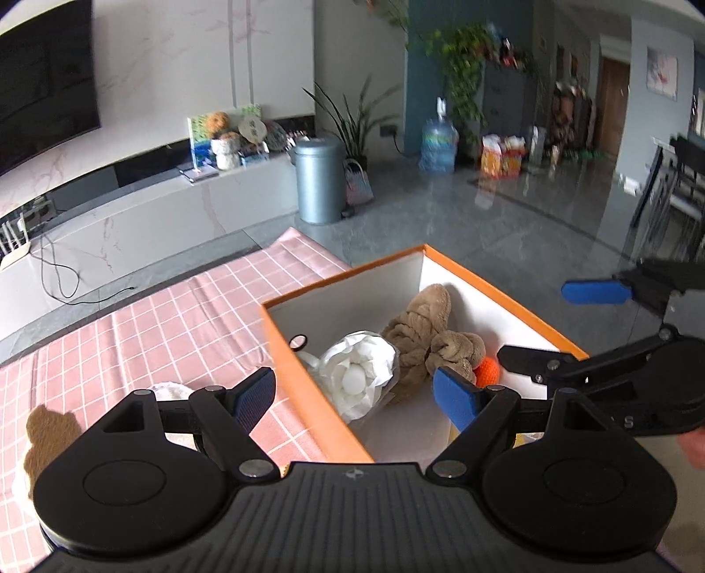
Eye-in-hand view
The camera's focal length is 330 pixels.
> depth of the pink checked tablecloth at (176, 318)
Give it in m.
Around 0.42 m
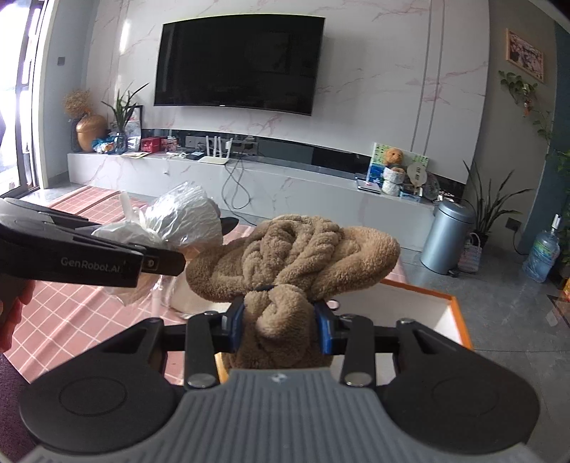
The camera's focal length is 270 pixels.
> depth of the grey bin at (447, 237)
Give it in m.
Around 1.28 m
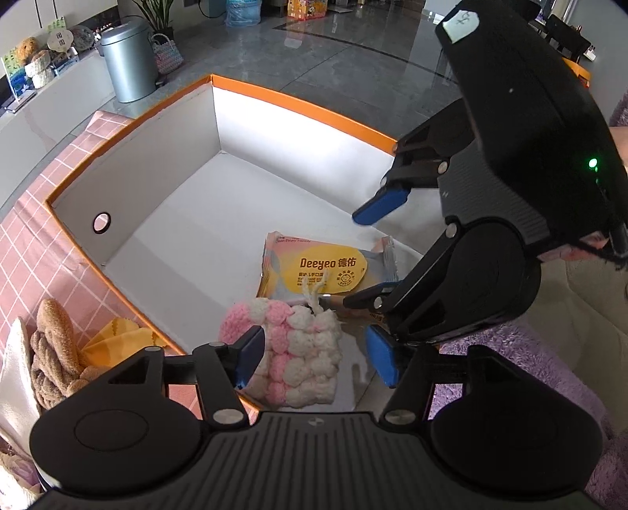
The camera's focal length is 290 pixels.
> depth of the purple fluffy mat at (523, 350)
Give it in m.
Around 0.23 m
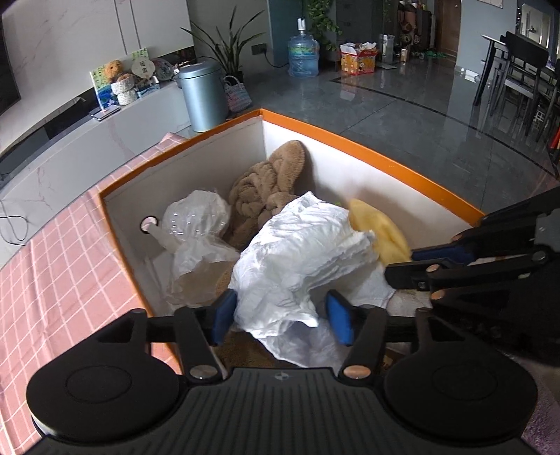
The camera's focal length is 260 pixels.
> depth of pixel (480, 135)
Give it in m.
Around 1.32 m
